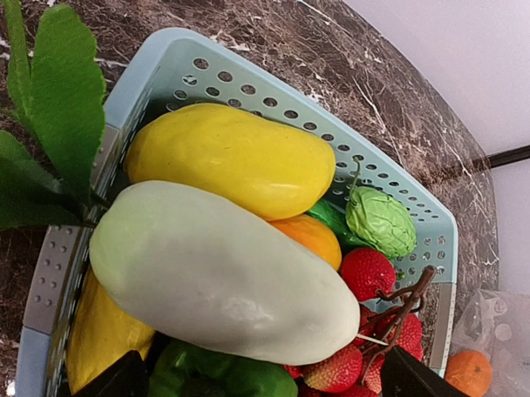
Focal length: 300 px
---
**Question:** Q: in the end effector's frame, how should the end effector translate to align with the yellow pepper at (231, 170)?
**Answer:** 1.6 cm to the left, 4.7 cm up

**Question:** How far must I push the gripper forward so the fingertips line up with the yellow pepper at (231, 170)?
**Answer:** 7.3 cm

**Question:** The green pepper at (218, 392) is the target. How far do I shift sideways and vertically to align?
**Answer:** 2.0 cm to the left, 3.5 cm down

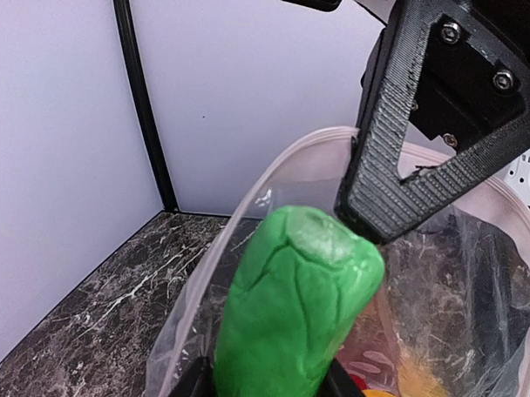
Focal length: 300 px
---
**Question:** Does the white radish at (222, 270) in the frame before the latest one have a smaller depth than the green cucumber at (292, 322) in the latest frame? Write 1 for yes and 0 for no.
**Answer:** 0

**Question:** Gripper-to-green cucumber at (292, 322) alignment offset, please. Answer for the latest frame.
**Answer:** 0.4 cm to the right, 4.3 cm up

